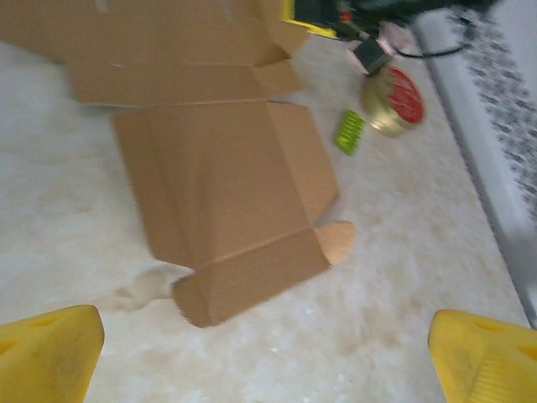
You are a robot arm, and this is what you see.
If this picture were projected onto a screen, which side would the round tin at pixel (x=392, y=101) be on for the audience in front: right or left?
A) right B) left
A
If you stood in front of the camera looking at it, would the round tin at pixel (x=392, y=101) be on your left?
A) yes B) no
A
